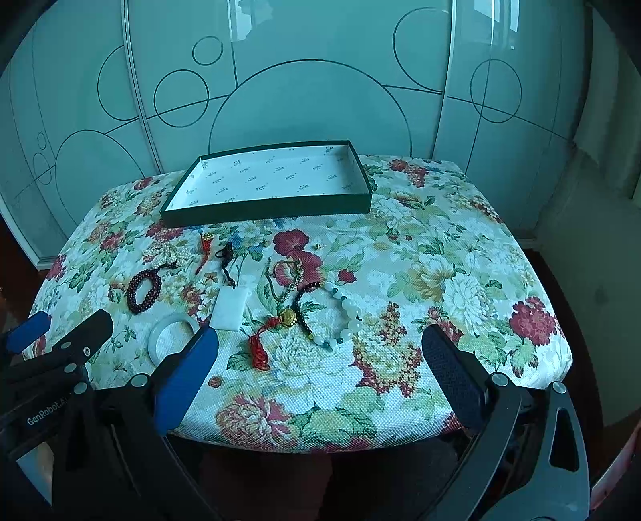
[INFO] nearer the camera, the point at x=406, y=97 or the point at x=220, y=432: point at x=220, y=432
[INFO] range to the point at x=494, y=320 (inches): 9.3
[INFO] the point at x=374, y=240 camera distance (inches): 12.8
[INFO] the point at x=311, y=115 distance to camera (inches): 18.9
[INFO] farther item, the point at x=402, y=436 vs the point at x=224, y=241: point at x=224, y=241
